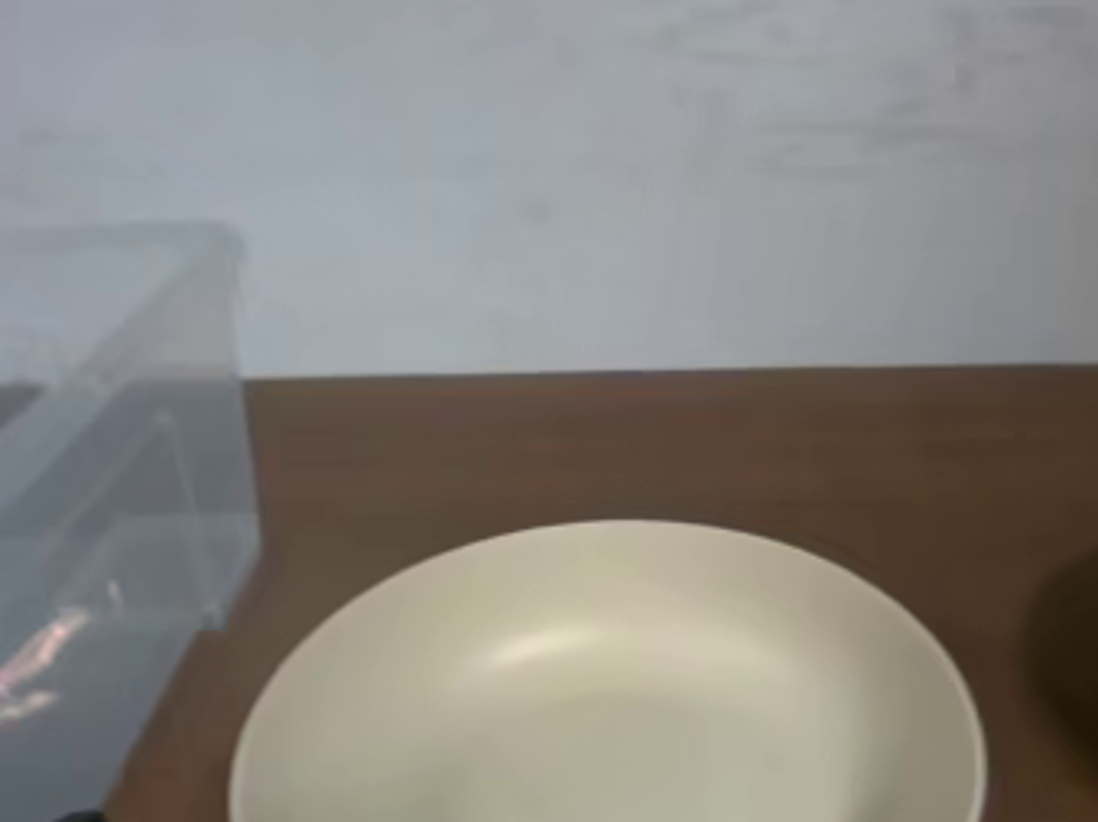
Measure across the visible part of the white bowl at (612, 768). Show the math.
True size ~ 19.5 cm
Opposite edges: (232, 797), (982, 797)
Apparent size = 982 - 232 = 750 px
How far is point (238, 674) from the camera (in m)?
0.392
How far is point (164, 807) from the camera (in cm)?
33.2
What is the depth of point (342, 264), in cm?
60.9
